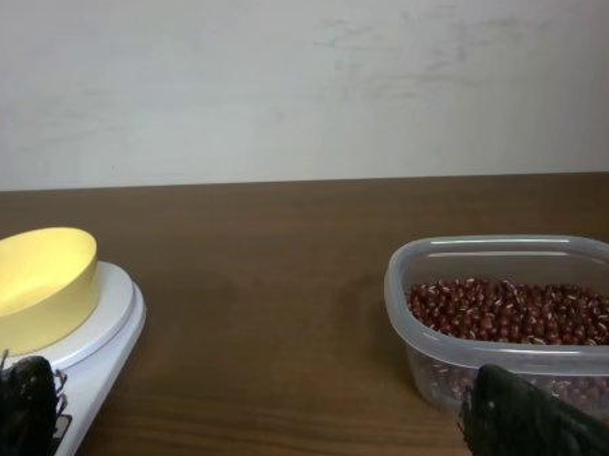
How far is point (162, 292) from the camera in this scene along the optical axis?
417 millimetres

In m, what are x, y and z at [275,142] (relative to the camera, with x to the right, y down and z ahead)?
(-0.042, -0.120, 0.605)

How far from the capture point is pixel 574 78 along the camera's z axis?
21.18 inches

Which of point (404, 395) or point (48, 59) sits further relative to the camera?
point (48, 59)

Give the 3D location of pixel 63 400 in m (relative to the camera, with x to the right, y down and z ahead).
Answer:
(-0.161, 0.116, 0.277)

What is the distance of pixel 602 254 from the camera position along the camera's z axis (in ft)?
1.015

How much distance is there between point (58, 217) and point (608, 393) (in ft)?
2.021

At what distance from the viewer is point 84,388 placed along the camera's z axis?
286mm

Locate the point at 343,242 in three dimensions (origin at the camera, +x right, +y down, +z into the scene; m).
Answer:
(0.041, 0.016, 0.476)

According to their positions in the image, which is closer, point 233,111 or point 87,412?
point 87,412

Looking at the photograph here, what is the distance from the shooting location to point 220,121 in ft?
1.951

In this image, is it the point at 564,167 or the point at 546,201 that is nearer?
the point at 546,201

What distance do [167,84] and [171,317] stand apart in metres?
0.343

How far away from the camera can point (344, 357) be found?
13.08 inches

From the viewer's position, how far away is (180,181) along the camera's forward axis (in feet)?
2.120

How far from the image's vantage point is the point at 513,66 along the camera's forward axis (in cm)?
53.6

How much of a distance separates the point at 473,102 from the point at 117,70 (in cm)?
46.9

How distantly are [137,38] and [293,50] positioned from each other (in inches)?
8.13

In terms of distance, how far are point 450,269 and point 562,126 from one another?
14.02 inches

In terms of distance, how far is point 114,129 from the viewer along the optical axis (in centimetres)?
61.2

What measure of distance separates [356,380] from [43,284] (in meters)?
0.275

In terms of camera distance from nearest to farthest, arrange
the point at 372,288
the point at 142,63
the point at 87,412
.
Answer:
the point at 87,412 → the point at 372,288 → the point at 142,63

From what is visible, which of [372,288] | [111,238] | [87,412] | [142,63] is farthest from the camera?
[142,63]
